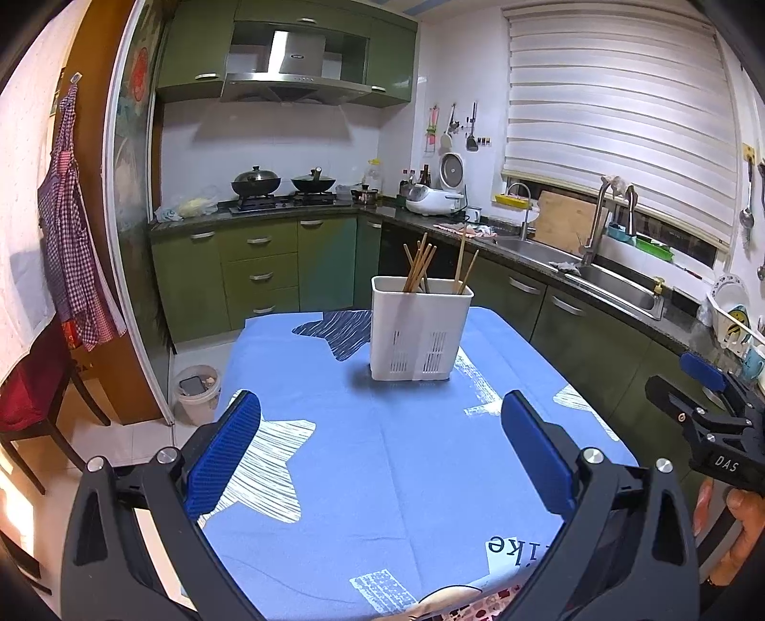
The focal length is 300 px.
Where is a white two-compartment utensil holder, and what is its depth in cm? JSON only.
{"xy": [415, 328], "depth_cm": 42.2}
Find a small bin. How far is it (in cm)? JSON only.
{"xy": [200, 406], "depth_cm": 105.6}
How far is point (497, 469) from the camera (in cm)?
31.7
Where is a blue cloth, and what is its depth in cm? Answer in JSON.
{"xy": [399, 488], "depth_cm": 29.5}
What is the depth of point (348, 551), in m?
0.219
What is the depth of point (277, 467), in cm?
30.4
